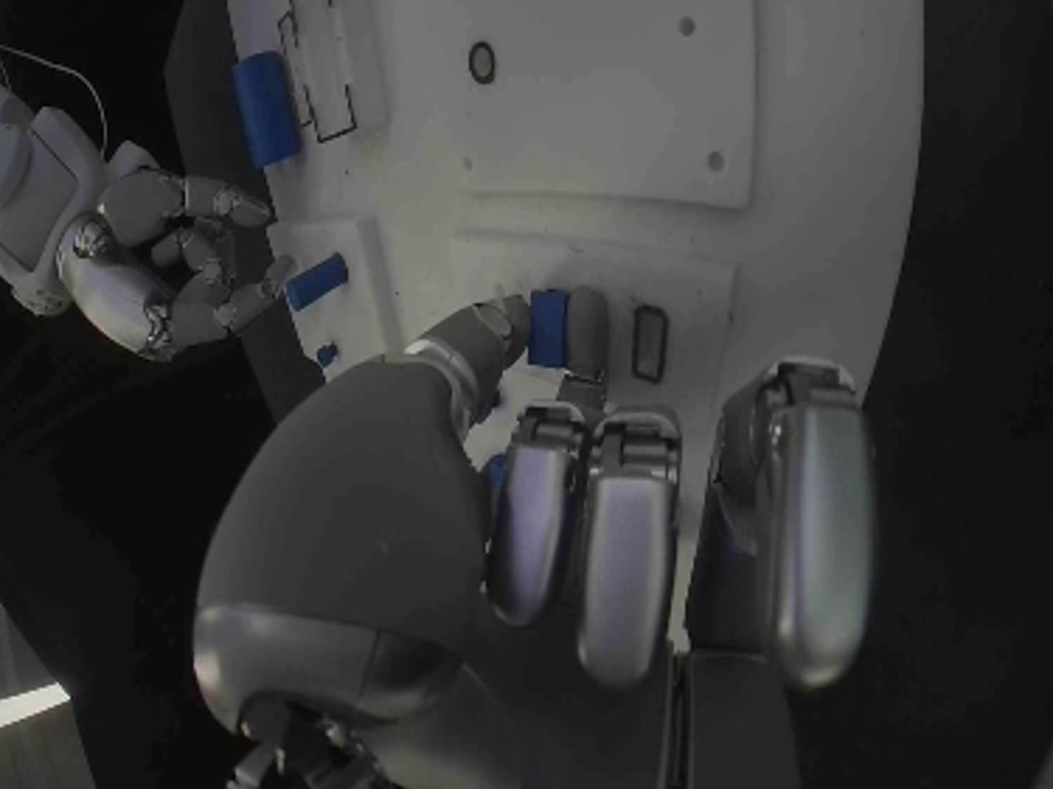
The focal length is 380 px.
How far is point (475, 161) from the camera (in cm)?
14.2
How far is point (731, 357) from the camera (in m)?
0.11
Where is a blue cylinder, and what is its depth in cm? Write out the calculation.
Pixel: (256, 82)
Endpoints: (255, 58), (277, 162)
Span in pixels = √((277 - 255)² + (162 - 58)²) = 106 px
Real span ≈ 5.8 cm
Distance = focal length × real span / span in pixels = 380 × 5.8 / 106 = 20.8 cm
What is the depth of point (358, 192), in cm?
21.1
